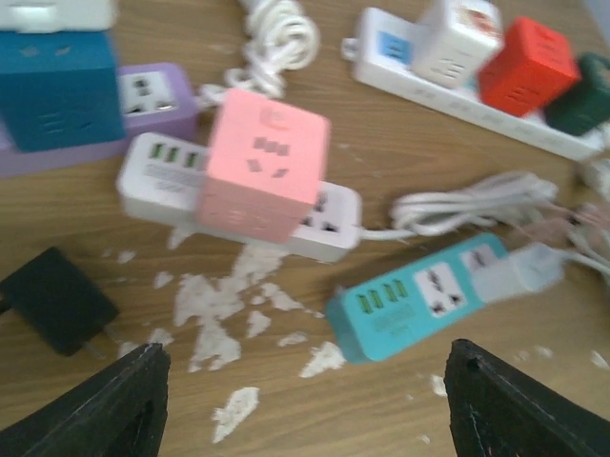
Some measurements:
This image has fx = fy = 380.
After rotating the photo 90 degrees counterclockwise, is the black plug at pixel (67, 308) lower or higher than the white plug at pixel (530, 268)?
lower
Which direction in the camera image, right or left, would you advise sending the gripper so it ends up farther from the white plug at pixel (530, 268)?
left
A time-of-flight sensor at the camera times light round trips. Which gives the longer round trip: the black plug at pixel (67, 308) or the white power strip at pixel (379, 51)?
the white power strip
If someone who confuses left with right were asked to point at the object on the right here, which would they point at, the black plug at pixel (67, 308) or the white power strip at pixel (379, 51)?
the black plug
Cutting a taut straight cable from the camera to each object, which object, the white power strip at pixel (379, 51) or the black plug at pixel (67, 308), gets the shorter cable?
the black plug
Would a rightward sideways sweep of the gripper, in the camera's view, be the direction that could clip the white power strip at pixel (379, 51)?
yes
